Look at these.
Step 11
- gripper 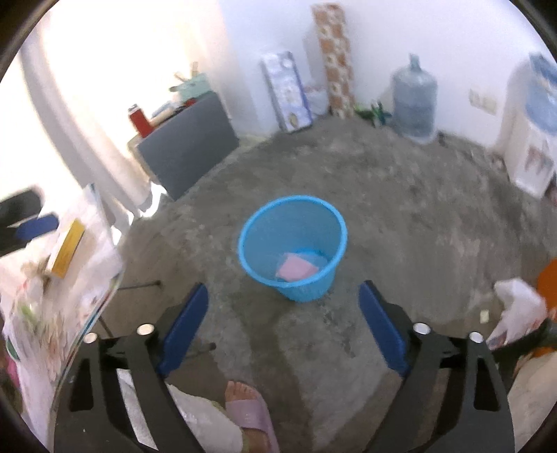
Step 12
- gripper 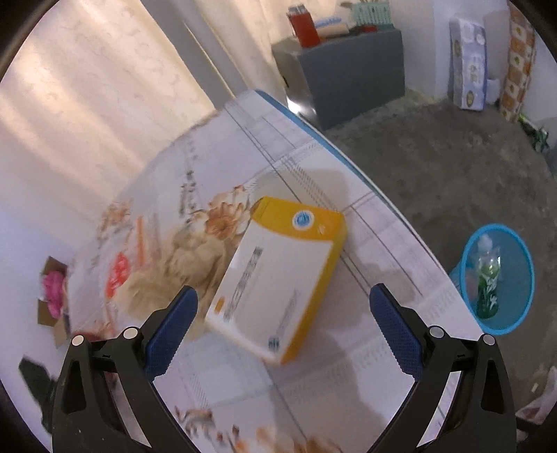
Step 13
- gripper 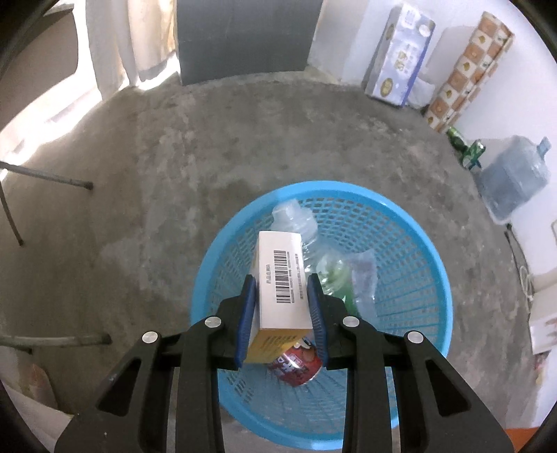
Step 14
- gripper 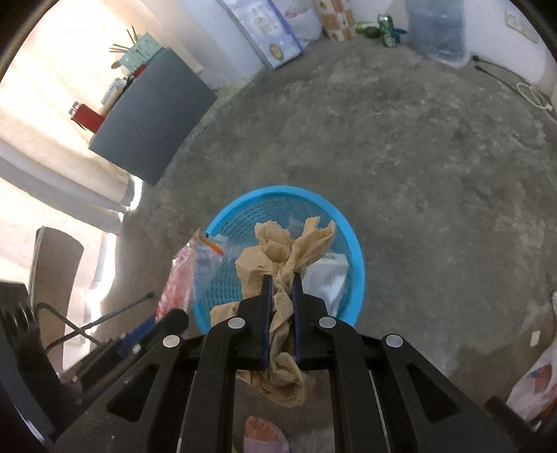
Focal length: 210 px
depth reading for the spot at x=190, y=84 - 74 cm
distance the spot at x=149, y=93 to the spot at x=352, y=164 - 83 cm
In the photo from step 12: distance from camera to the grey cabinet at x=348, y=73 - 67 cm
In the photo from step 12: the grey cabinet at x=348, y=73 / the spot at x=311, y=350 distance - 92 cm
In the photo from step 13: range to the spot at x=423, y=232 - 20 cm
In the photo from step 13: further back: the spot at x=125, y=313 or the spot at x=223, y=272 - the spot at x=125, y=313
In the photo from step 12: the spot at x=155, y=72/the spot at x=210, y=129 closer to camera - the spot at x=210, y=129
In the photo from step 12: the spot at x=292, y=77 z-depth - 74 cm
